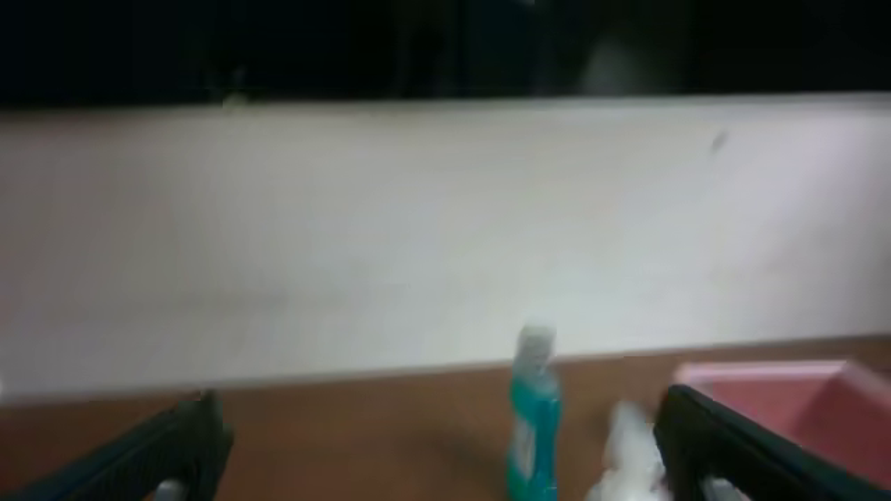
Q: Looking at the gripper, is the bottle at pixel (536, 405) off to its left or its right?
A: right
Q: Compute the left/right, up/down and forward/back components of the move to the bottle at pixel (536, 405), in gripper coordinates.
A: right 79 mm; down 222 mm; forward 225 mm
